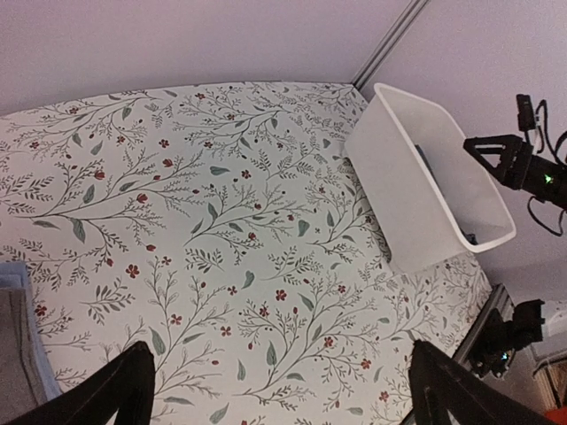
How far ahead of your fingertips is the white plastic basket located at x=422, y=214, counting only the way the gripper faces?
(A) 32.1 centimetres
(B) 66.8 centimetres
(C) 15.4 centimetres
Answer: (A) 32.1 centimetres
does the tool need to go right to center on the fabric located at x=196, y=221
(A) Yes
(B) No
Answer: (B) No
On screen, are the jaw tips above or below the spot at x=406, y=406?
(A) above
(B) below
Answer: (A) above
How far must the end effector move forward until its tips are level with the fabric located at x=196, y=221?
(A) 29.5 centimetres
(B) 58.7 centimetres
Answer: (A) 29.5 centimetres
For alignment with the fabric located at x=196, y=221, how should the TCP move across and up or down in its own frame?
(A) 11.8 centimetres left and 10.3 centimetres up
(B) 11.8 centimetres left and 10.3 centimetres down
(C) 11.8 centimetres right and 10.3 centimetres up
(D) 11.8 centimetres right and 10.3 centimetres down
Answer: (B) 11.8 centimetres left and 10.3 centimetres down
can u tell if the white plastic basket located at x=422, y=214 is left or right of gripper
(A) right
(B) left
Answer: (A) right
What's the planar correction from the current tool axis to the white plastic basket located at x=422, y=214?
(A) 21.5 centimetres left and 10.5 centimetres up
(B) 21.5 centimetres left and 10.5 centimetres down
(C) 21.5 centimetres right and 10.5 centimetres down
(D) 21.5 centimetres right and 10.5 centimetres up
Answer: (C) 21.5 centimetres right and 10.5 centimetres down
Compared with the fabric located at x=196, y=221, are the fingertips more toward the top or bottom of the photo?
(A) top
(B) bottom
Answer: (B) bottom
